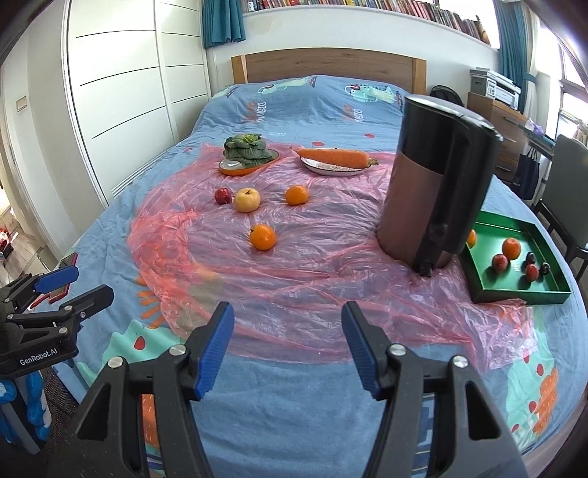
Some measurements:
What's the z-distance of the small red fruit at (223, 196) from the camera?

Approximately 46.2 centimeters.

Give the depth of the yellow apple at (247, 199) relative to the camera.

Approximately 42.9 centimeters.

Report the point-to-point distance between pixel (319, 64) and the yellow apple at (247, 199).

Approximately 161.1 centimeters.

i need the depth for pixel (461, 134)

Approximately 15.5 centimeters.

